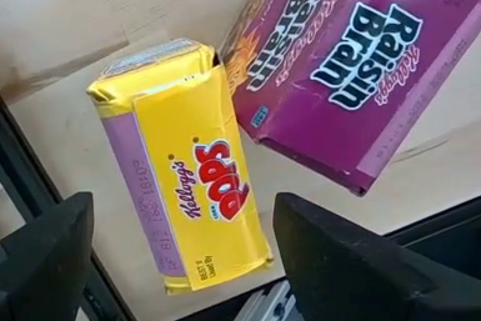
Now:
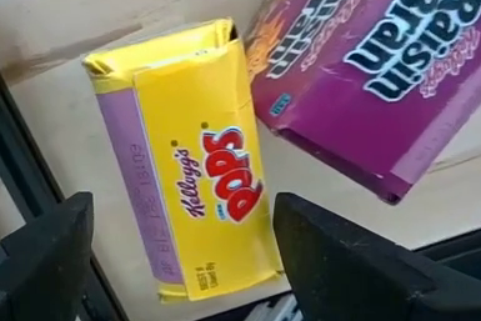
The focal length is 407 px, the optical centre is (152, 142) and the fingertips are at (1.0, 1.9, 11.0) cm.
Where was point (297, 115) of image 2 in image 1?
[275, 126]
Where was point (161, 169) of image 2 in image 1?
[161, 179]
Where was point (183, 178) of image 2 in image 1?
[181, 186]
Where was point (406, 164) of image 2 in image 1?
[369, 161]
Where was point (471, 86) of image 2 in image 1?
[416, 94]
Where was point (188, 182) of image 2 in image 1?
[184, 189]
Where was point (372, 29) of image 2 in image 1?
[332, 50]
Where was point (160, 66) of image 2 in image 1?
[155, 92]
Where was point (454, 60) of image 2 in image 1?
[400, 73]
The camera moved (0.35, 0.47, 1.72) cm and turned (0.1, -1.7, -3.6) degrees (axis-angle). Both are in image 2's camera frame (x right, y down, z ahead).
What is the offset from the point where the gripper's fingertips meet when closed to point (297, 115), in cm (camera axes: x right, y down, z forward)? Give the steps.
Match in image 1: (275, 126)
Lens distortion: small
Without the rotation = (275, 126) rotated by (-0.1, 1.7, 3.6) degrees = (289, 135)
Parallax in y = 135 - 115 = 20 px
Pixels from centre = 135 - 142 = -7 px
Depth = (focal length * move down - pixels from centre * move ahead) / parallax = (407 * 0.47 - (-7) * 1.72) / 20 = (191.29 - (-12.04)) / 20 = 203.33 / 20 = 10.2 cm
Right of the camera = (x - centre x) * depth / focal length = (297 - 152) * 10.2 / 407 = 3.6 cm
Down from the camera = (y - centre y) * depth / focal length = (115 - 142) * 10.2 / 407 = -0.7 cm
From the fingertips = (right, down, depth) - fingertips = (3.6, -0.7, 10.2) - (1.0, 1.9, 11.0) = (2.6, -2.6, -0.8) cm
Between the fingers? no
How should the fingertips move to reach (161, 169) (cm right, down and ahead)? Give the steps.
Match in image 1: (161, 179)
Lens distortion: small
Without the rotation = (161, 179) rotated by (-0.1, 1.7, 3.6) degrees = (171, 181)
Parallax in y = 181 - 169 = 12 px
Pixels from centre = 181 - 142 = 39 px
Depth = (focal length * move down - pixels from centre * move ahead) / parallax = (407 * 0.47 - 39 * 1.72) / 12 = (191.29 - 67.08) / 12 = 124.21 / 12 = 10.4 cm
Right of the camera = (x - centre x) * depth / focal length = (161 - 152) * 10.4 / 407 = 0.2 cm
Down from the camera = (y - centre y) * depth / focal length = (169 - 142) * 10.4 / 407 = 0.7 cm
From the fingertips = (right, down, depth) - fingertips = (0.2, 0.7, 10.4) - (1.0, 1.9, 11.0) = (-0.8, -1.2, -0.6) cm
Between the fingers? maybe
